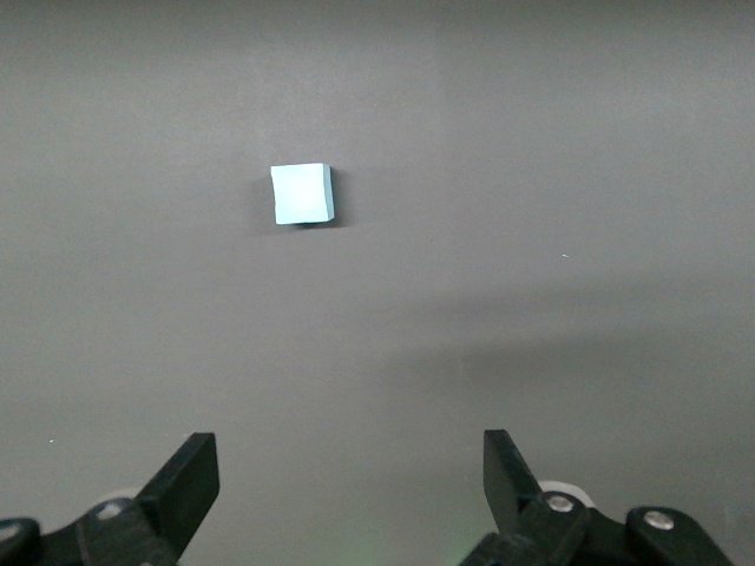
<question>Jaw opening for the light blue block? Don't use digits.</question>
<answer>Six centimetres</answer>
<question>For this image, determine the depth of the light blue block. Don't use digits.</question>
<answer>Fifty centimetres</answer>
